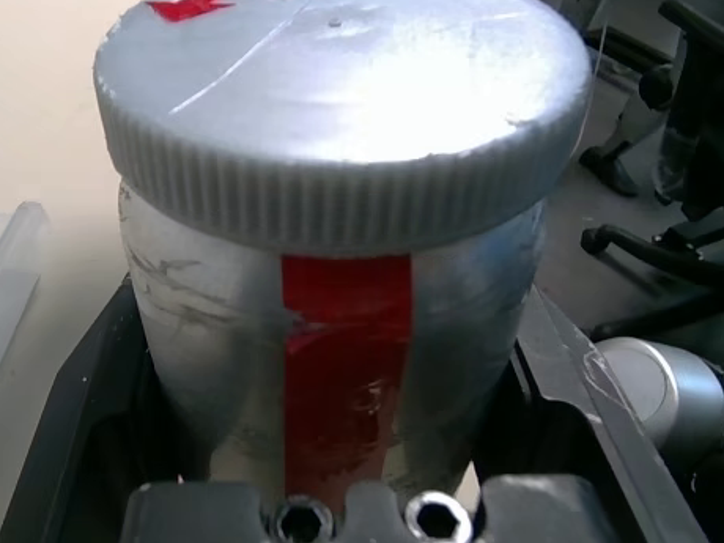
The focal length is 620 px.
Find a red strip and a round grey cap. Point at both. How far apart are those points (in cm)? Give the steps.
Red strip: pixel (347, 353), depth ≈ 6.7 cm
Round grey cap: pixel (353, 104), depth ≈ 6.0 cm
Offset in the image plane ≈ 2.5 cm
Depth offset = 6.7 - 6.0 = 0.7 cm
Straight-line distance = √(offset in the image plane² + depth offset²) = √(2.5² + 0.7²) = 2.6 cm
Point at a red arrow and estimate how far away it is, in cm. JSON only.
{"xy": [199, 2], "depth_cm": 7.8}
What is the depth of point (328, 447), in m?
0.077
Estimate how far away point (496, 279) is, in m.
0.067
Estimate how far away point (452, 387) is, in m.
0.075
